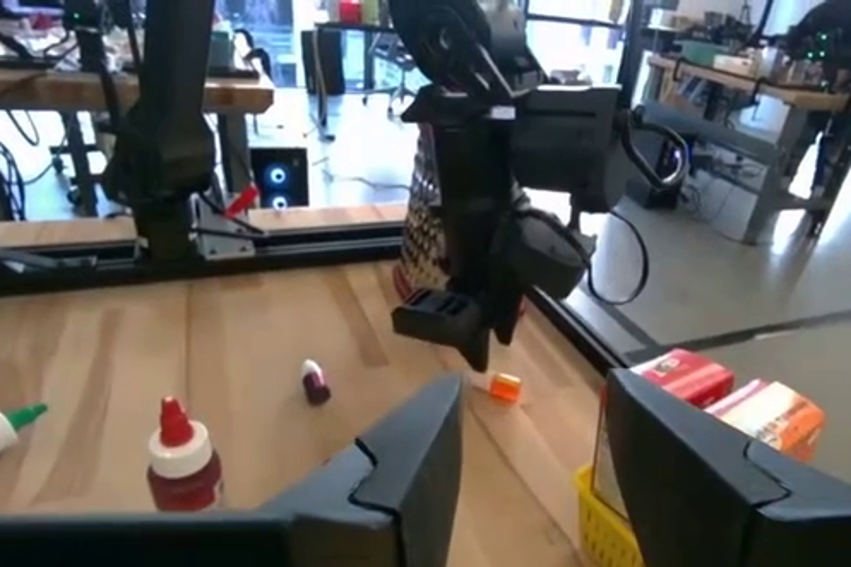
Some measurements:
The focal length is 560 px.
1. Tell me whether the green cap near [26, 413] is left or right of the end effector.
I'd say left.
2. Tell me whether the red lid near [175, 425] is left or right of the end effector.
I'd say left.
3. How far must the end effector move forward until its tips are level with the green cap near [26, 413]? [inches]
9.1 in or so.
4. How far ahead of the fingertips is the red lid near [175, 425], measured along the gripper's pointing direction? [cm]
Around 13.7 cm forward.
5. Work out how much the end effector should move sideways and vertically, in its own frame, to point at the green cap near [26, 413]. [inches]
It's 13.1 in left and 5.9 in down.
